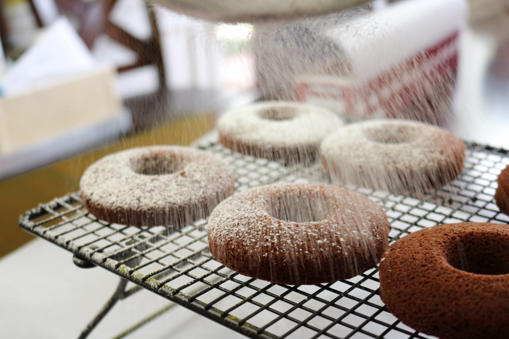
Which is bigger, really: the donut at (298, 234) or the donut hole at (300, 207)? Answer in a sentence.
That's the donut.

I'd like the distance from the camera to the donut at (298, 234). Tell me briefly.
31.1 cm or so.

please estimate depth for the donut hole at (300, 207)
Answer in a sentence.
The camera is 35.0 cm from the donut hole at (300, 207).

